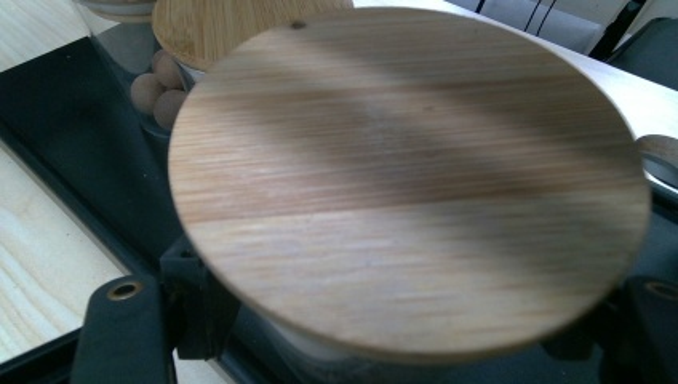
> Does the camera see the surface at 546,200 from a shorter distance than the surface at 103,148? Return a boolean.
True
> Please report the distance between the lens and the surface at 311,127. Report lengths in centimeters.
4.9cm.
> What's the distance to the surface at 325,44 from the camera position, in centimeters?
6.1cm.
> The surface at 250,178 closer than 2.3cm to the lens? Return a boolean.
False
